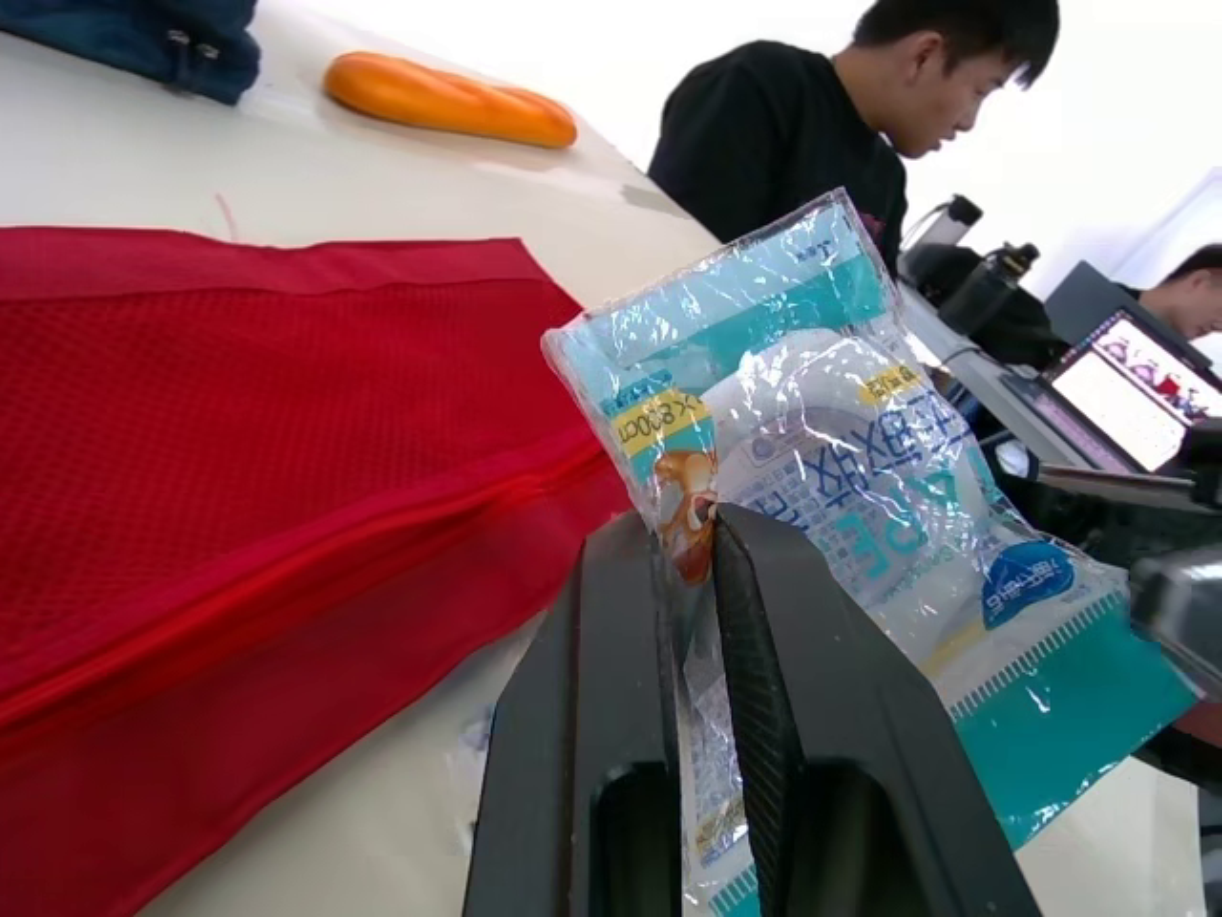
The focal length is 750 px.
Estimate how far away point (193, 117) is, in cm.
34.0
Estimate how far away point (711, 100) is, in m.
0.865
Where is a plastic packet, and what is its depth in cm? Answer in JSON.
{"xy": [757, 381], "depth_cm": 11.4}
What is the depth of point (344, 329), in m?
0.269
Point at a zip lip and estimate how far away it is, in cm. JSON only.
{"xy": [52, 705], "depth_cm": 13.3}
